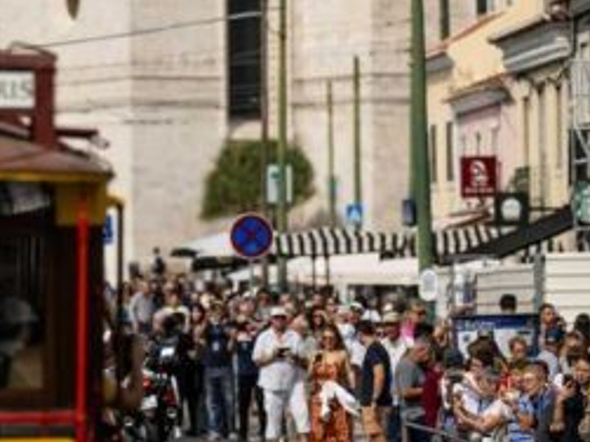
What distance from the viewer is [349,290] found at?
65792 mm

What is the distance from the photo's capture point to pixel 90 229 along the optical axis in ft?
40.8

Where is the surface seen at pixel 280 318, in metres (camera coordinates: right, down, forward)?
(-0.15, 1.07, 35.24)

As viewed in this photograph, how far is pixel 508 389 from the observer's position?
2349 cm

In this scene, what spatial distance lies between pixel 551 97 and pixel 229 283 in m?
15.9

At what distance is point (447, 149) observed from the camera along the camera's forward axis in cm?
6992

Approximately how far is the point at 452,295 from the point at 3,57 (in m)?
26.3

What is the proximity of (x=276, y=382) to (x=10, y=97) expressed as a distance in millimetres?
22717

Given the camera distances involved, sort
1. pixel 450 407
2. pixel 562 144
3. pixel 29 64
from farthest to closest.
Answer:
pixel 562 144, pixel 450 407, pixel 29 64

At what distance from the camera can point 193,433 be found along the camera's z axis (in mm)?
39523

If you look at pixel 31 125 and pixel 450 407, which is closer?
pixel 31 125

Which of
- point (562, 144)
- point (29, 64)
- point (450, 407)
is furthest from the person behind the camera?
point (562, 144)

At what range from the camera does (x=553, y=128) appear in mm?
53545

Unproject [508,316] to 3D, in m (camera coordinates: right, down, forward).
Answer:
(2.13, 0.95, 32.21)

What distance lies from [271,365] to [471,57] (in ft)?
103

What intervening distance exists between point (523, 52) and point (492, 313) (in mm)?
20753

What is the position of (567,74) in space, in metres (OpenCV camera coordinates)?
(4.26, -2.30, 50.61)

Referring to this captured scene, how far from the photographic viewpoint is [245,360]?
3781cm

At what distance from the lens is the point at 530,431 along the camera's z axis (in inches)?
909

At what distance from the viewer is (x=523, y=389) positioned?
2305cm

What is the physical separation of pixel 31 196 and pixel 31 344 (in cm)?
58

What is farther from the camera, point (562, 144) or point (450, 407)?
point (562, 144)

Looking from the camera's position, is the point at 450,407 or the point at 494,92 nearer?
the point at 450,407
